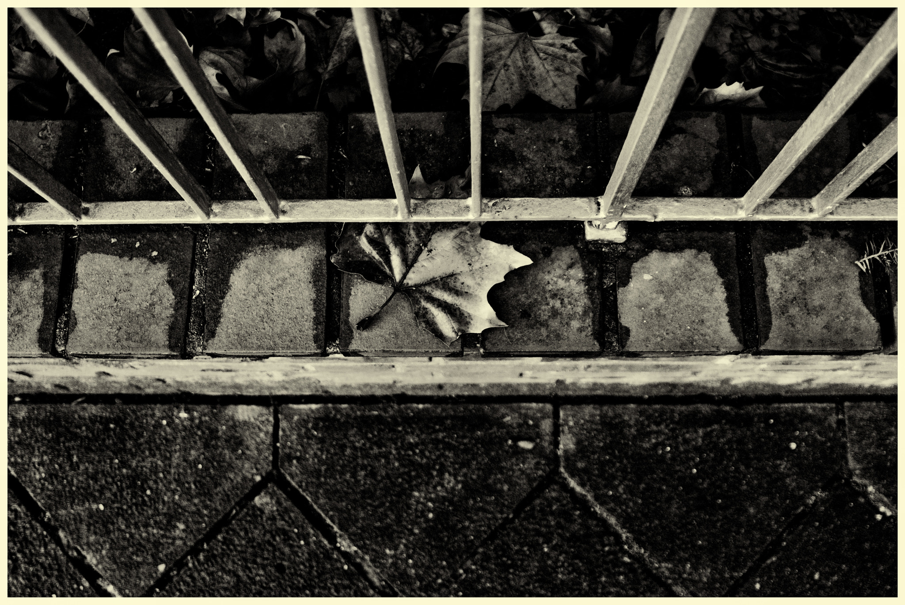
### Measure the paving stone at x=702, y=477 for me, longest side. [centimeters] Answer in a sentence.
Physically, the paving stone at x=702, y=477 is about 22.2 cm in length.

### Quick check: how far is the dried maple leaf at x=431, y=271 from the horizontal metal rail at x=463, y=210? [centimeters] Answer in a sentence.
The estimated distance from the horizontal metal rail at x=463, y=210 to the dried maple leaf at x=431, y=271 is 5.4 cm.

